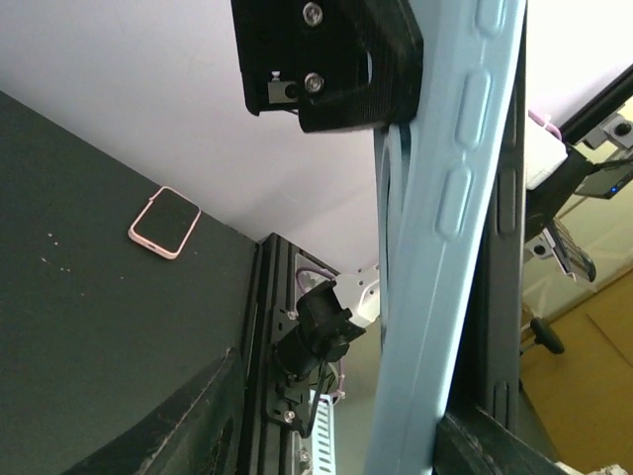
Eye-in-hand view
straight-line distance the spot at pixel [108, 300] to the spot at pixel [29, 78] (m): 0.432
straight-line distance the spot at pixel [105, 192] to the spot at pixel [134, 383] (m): 0.297
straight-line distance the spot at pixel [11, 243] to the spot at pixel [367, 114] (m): 0.476
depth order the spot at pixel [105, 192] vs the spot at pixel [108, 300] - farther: spot at pixel [105, 192]
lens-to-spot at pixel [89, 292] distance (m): 0.444
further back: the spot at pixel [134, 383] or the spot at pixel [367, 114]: spot at pixel [134, 383]
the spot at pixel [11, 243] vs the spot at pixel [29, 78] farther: spot at pixel [29, 78]
